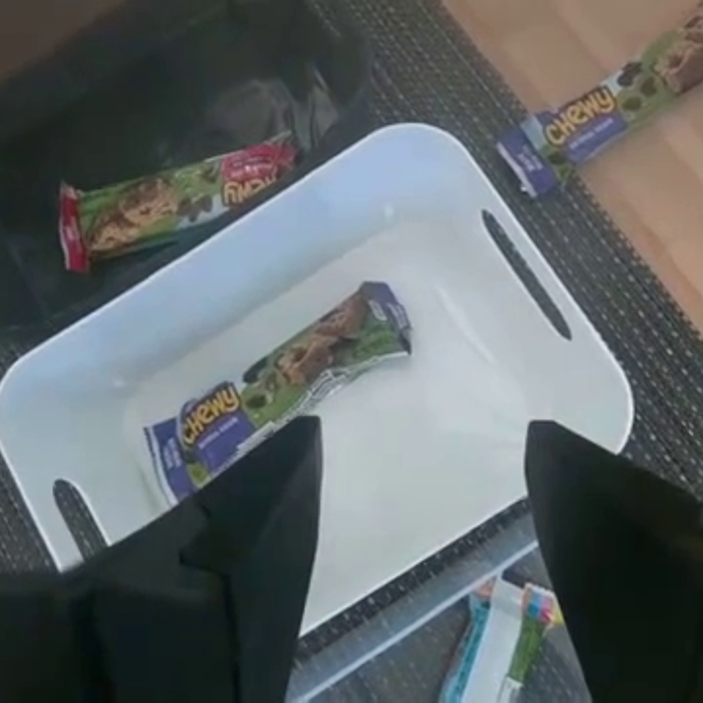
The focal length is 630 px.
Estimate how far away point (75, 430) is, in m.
0.260
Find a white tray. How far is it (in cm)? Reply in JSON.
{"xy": [377, 221], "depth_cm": 28.4}
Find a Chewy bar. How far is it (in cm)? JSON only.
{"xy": [225, 420], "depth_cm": 27.6}
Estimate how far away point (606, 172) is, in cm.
30.0
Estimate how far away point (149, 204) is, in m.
0.296
